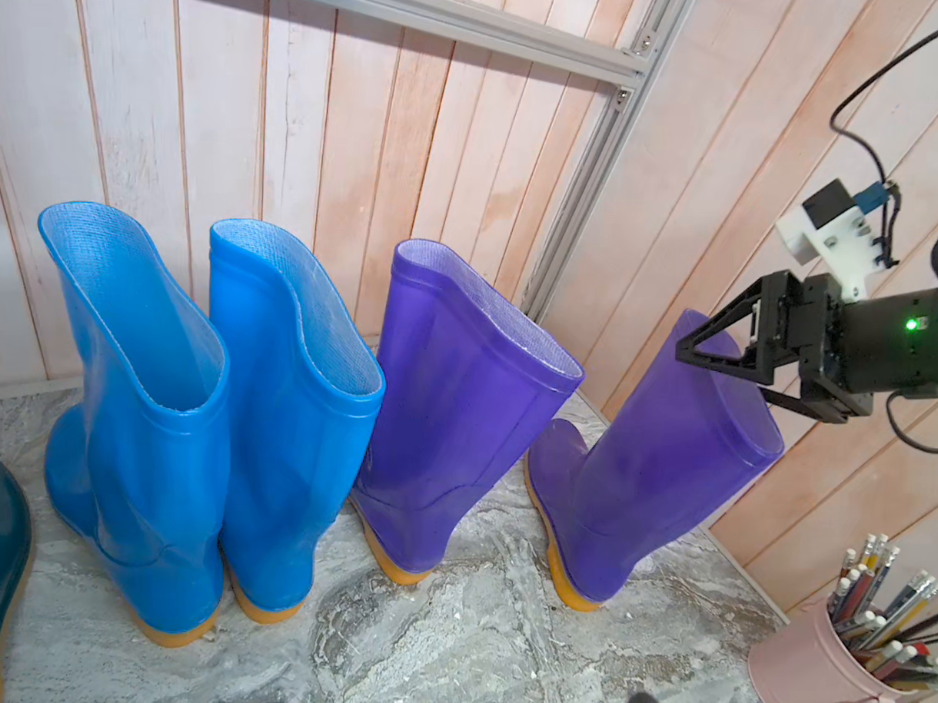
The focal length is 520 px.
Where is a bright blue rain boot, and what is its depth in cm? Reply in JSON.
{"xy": [141, 444], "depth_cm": 25.1}
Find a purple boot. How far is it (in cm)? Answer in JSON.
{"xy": [690, 441], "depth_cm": 40.7}
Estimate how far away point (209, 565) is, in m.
0.359
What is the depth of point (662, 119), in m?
0.702
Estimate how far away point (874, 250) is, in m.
0.349
